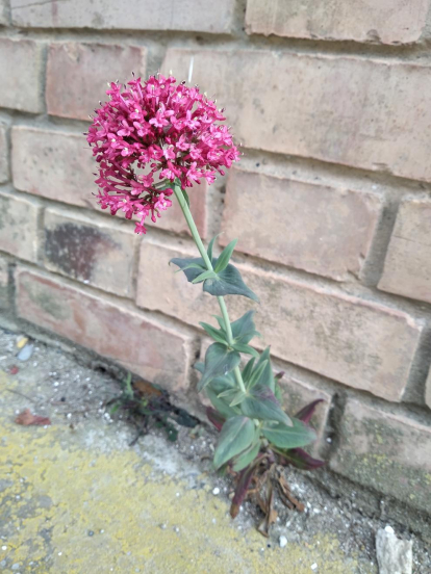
Find the distance between the flower head near <156, 144> and the valerian plant near <145, 187>. (in centimeters) Roughly is fine. Write numbers in words.
Answer: Three centimetres.
Give me the longest visible dimension of the brick near <297, 322>. (in centimeters) Roughly is fine. Write numbers in words.
Answer: Twenty-four centimetres.
Can u tell how long the valerian plant is
(in centimeters) Roughly is fine. Write numbers in words.
Answer: Twenty-six centimetres.
Which of these is closer to the viewer: the brick near <297, 322> or the valerian plant?
Answer: The valerian plant.
Exceeds 7 centimetres in width: the flower head? Reply YES or NO.
Answer: YES.
which of the purple-tinged leaf near <244, 486> and the flower head does the camera see from farther away
Answer: The purple-tinged leaf.
